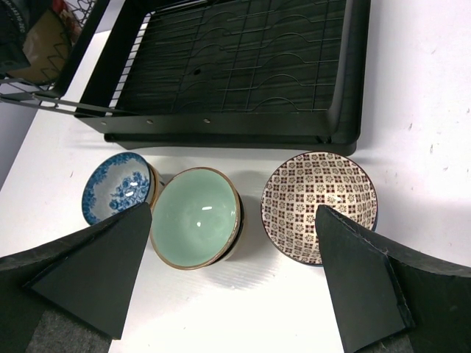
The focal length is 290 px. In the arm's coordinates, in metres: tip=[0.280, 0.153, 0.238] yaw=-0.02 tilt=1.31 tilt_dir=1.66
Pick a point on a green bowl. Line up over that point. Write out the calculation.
Green bowl: at (196, 211)
Going straight down, the gripper lands at: (302, 254)
Offset right in the picture ≈ -0.139 m
Offset up in the picture ≈ 0.067 m
Picture right, in the arm's axes = (cos(yaw), sin(yaw)) = (cos(-0.02), sin(-0.02)) = (1.000, -0.020)
Picture up, in the arm's axes = (-sin(yaw), cos(yaw)) = (0.020, 1.000)
Move = offset right · picture right + offset up · picture up = -0.139 · (1.000, -0.020) + 0.067 · (0.020, 1.000) = (-0.138, 0.070) m
Goal = tip + move = (0.280, 0.153) + (-0.138, 0.070) = (0.142, 0.223) m
Length of the move = √((-0.138)² + 0.070²) = 0.155 m
Already lined up (within 0.02 m)? 0.155 ≥ 0.02, so no
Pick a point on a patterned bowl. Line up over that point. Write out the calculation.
Patterned bowl: at (313, 179)
Going straight down, the gripper lands at: (302, 254)
Offset right in the picture ≈ 0.013 m
Offset up in the picture ≈ 0.089 m
Picture right, in the arm's axes = (cos(yaw), sin(yaw)) = (cos(-0.02), sin(-0.02)) = (1.000, -0.020)
Picture up, in the arm's axes = (-sin(yaw), cos(yaw)) = (0.020, 1.000)
Move = offset right · picture right + offset up · picture up = 0.013 · (1.000, -0.020) + 0.089 · (0.020, 1.000) = (0.015, 0.089) m
Goal = tip + move = (0.280, 0.153) + (0.015, 0.089) = (0.295, 0.242) m
Length of the move = √(0.015² + 0.089²) = 0.090 m
Already lined up (within 0.02 m)? 0.090 ≥ 0.02, so no
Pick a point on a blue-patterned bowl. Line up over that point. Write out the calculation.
Blue-patterned bowl: at (121, 184)
Going straight down, the gripper lands at: (302, 254)
Offset right in the picture ≈ -0.286 m
Offset up in the picture ≈ 0.129 m
Picture right, in the arm's axes = (cos(yaw), sin(yaw)) = (cos(-0.02), sin(-0.02)) = (1.000, -0.020)
Picture up, in the arm's axes = (-sin(yaw), cos(yaw)) = (0.020, 1.000)
Move = offset right · picture right + offset up · picture up = -0.286 · (1.000, -0.020) + 0.129 · (0.020, 1.000) = (-0.283, 0.135) m
Goal = tip + move = (0.280, 0.153) + (-0.283, 0.135) = (-0.003, 0.288) m
Length of the move = √((-0.283)² + 0.135²) = 0.314 m
Already lined up (within 0.02 m)? 0.314 ≥ 0.02, so no
